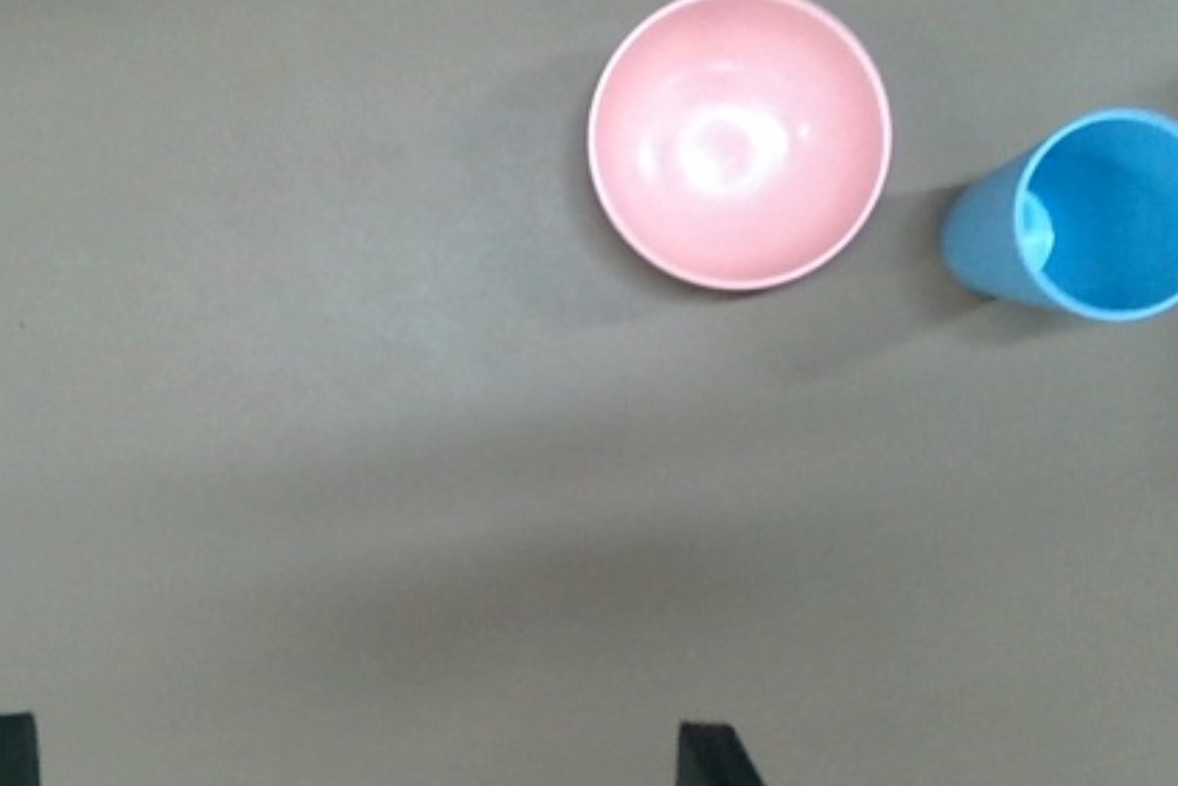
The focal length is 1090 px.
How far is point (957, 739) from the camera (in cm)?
54.3
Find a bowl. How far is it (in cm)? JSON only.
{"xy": [741, 122], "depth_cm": 53.0}
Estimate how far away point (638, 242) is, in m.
0.496
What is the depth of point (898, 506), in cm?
54.4
